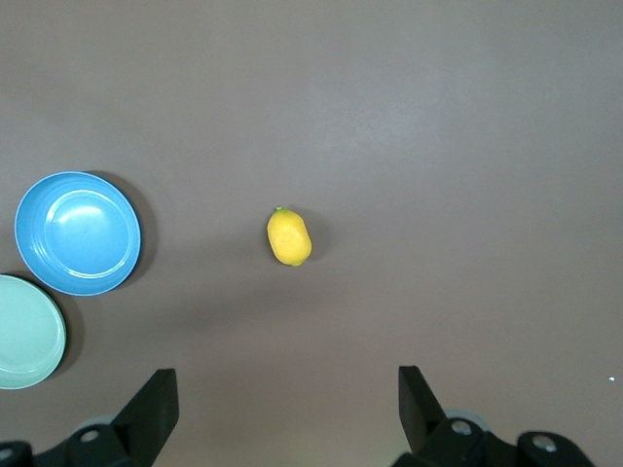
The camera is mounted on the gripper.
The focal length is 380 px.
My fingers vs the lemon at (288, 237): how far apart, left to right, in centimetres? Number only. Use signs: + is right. -2.2
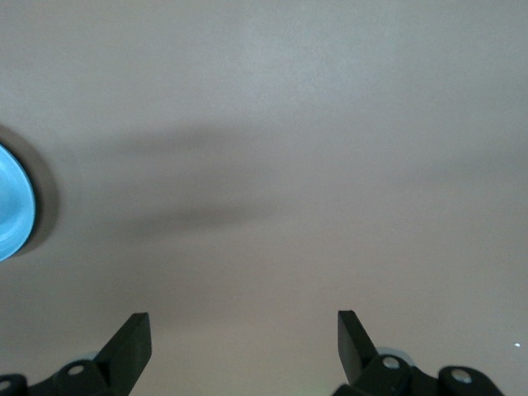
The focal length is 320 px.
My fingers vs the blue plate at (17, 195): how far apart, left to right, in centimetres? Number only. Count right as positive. -31.5
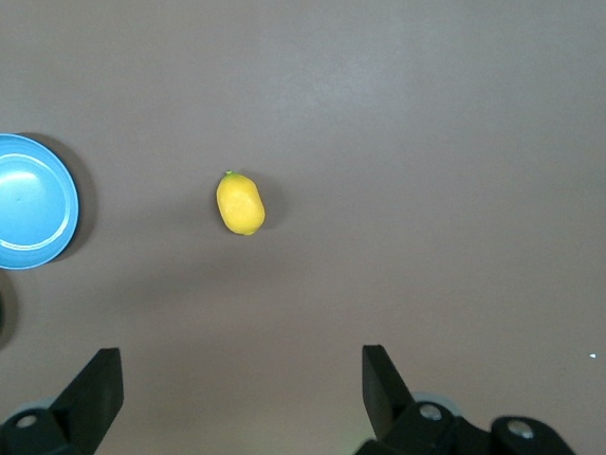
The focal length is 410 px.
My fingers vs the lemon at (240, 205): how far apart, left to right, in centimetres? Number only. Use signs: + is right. -2.4
